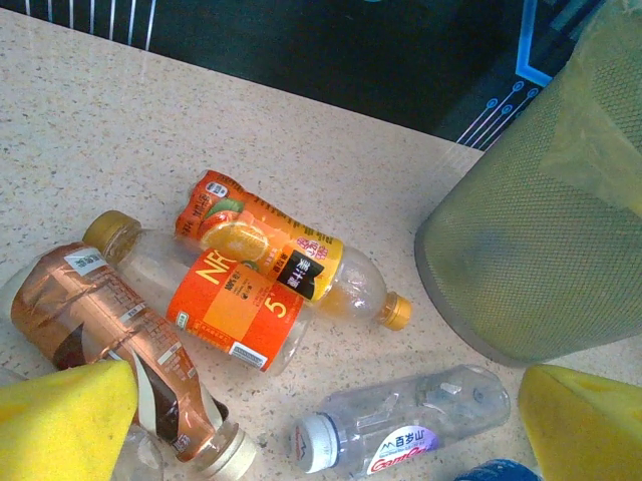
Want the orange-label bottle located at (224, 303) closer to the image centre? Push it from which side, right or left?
left
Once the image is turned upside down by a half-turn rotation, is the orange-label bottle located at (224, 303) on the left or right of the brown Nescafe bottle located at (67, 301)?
left
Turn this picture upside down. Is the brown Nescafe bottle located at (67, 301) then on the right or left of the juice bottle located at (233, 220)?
right
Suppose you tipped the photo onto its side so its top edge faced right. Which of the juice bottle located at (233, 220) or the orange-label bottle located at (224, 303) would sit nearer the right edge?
the juice bottle
